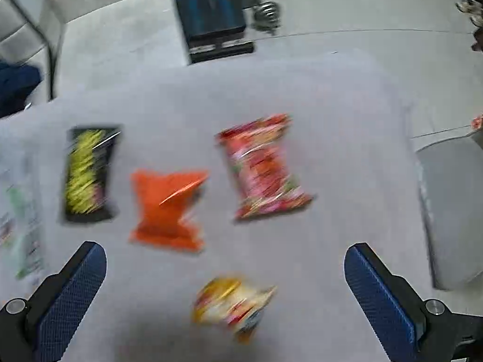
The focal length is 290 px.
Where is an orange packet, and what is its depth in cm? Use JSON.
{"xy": [168, 209], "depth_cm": 28.5}
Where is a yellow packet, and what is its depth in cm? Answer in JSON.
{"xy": [231, 305], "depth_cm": 26.3}
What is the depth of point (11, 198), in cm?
27.9
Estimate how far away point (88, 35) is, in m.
0.788
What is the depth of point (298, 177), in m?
0.325
